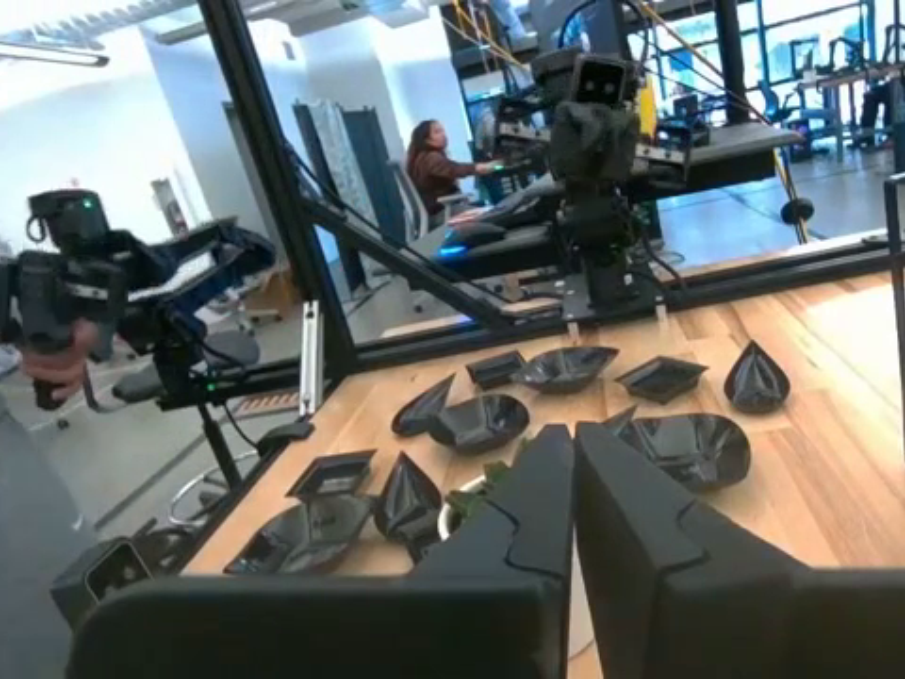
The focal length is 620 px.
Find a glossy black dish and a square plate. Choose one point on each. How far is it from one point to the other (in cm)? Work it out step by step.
Glossy black dish: pixel (476, 425), depth ≈ 53.1 cm
Square plate: pixel (664, 378), depth ≈ 55.1 cm
Offset in the image plane ≈ 17.2 cm
Depth offset = 55.1 - 53.1 = 2.0 cm
Straight-line distance = sqrt(offset in the image plane^2 + depth offset^2) = sqrt(17.2^2 + 2.0^2) = 17.3 cm
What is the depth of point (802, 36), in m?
3.822
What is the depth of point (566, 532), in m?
0.067
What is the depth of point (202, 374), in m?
0.849
